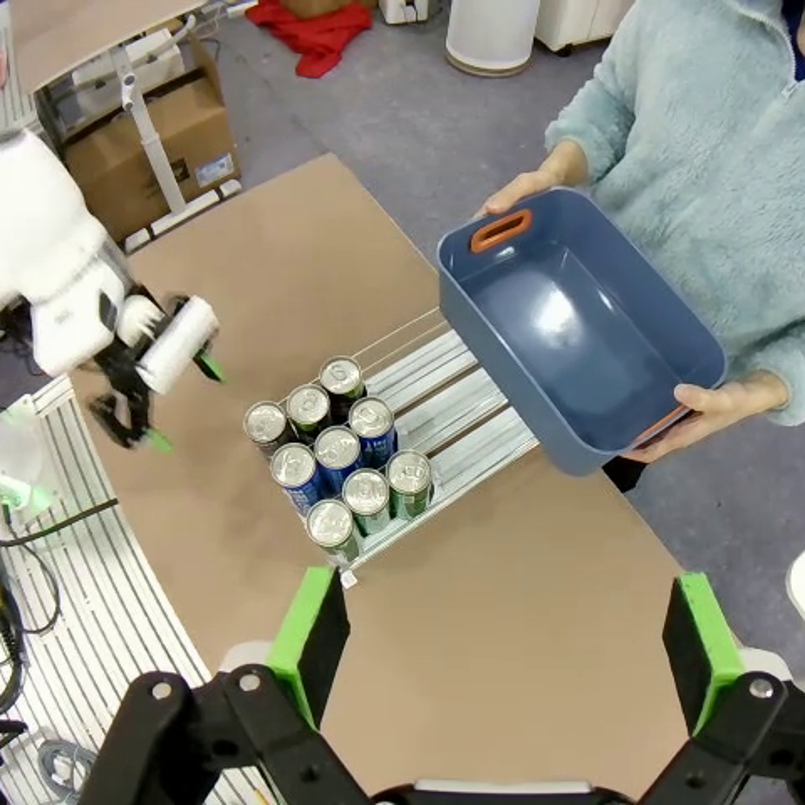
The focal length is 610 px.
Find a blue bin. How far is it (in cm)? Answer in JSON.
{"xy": [584, 336], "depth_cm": 68.6}
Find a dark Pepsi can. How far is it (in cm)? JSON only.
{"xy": [337, 448], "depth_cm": 65.9}
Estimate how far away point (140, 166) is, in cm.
165.8
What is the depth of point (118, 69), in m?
1.278
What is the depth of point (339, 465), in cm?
65.4
